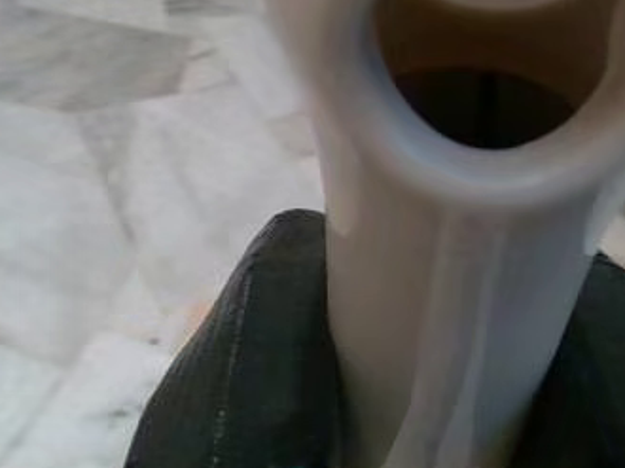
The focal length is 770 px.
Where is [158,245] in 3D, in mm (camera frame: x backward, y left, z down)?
(-1057, 206, 14)

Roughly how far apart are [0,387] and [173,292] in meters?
0.225

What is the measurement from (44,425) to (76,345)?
0.103 metres

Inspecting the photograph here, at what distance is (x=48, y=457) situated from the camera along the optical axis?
0.843 meters

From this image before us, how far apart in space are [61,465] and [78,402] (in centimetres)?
7.3

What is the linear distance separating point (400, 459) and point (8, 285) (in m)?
0.981

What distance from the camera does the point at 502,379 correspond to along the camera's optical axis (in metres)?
0.065

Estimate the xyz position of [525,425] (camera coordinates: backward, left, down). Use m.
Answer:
(-0.076, -0.021, 0.019)

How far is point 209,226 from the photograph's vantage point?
109.3 centimetres

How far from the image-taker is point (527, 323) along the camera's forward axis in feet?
0.200

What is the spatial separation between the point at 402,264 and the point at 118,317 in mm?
947

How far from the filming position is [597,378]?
0.069 meters

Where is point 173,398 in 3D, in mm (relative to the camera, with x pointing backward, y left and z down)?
(-72, 13, 15)

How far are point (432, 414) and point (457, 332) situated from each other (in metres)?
0.011

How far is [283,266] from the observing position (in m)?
0.077

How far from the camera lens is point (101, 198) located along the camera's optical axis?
1103 millimetres

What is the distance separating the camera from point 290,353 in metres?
0.069

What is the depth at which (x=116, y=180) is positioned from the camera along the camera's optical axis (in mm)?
1132
